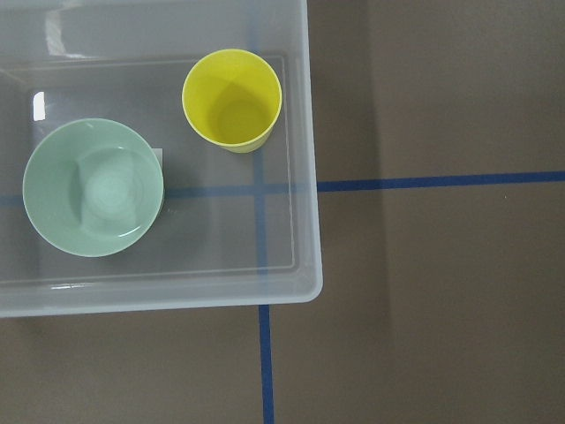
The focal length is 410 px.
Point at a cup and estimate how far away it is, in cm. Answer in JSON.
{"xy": [93, 189], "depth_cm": 39.4}
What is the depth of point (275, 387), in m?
0.39
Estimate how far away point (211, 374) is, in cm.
38.8
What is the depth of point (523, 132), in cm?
40.4
